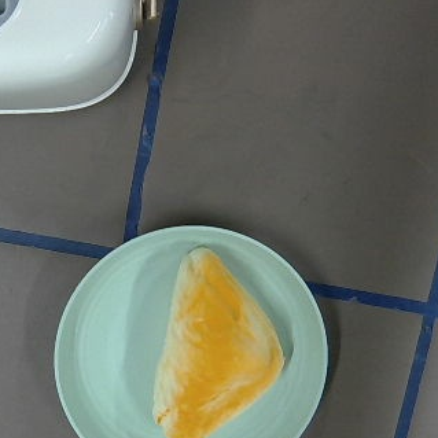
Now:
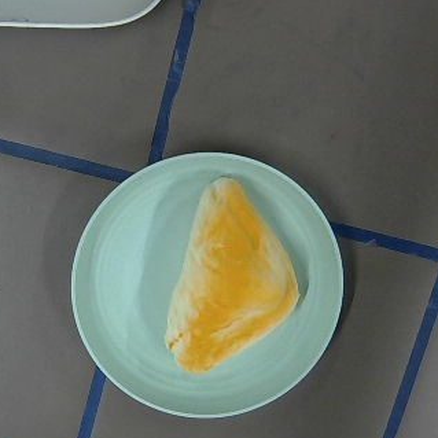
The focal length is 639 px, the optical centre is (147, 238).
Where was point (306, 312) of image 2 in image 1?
[293, 375]
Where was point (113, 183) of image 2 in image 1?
[90, 260]
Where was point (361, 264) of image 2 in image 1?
[344, 322]
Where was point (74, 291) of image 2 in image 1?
[58, 372]
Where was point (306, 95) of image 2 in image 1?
[276, 160]
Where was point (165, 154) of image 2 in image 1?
[140, 228]
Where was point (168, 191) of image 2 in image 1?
[145, 265]
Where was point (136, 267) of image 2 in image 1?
[119, 341]
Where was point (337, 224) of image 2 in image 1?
[317, 285]
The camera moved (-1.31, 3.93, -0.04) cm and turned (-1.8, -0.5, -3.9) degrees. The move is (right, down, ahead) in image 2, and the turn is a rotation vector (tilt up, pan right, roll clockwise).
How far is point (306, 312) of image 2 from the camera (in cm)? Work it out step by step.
In image 1: (293, 375)
Lens distortion: small
With the camera's turn undone = (293, 375) rotated by (1.8, 0.5, 3.9) degrees = (289, 364)
Shift in y = 364 - 312 = 52 px
Pixels from centre = 364 - 238 = 126 px
Depth = (focal length * move down - pixels from centre * move ahead) / shift = (639 * 3.93 - 126 * (-0.04)) / 52 = (2511.27 - (-5.04)) / 52 = 2516.31 / 52 = 48.4 cm
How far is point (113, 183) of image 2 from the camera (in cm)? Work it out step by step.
In image 1: (90, 260)
Lens distortion: small
With the camera's turn undone = (90, 260) rotated by (1.8, 0.5, 3.9) degrees = (95, 236)
Shift in y = 236 - 183 = 53 px
Pixels from centre = 236 - 238 = -2 px
Depth = (focal length * move down - pixels from centre * move ahead) / shift = (639 * 3.93 - (-2) * (-0.04)) / 53 = (2511.27 - 0.08) / 53 = 2511.19 / 53 = 47.4 cm
